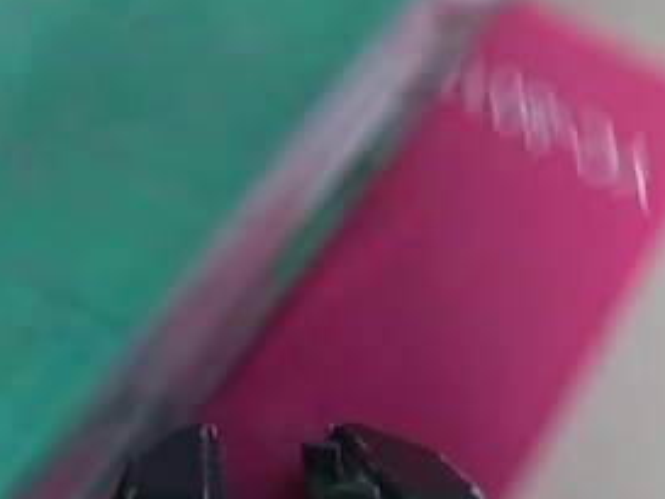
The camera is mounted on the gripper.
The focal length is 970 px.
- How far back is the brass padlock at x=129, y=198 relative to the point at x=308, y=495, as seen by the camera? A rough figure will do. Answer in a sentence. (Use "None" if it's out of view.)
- None
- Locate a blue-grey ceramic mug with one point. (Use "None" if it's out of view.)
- None
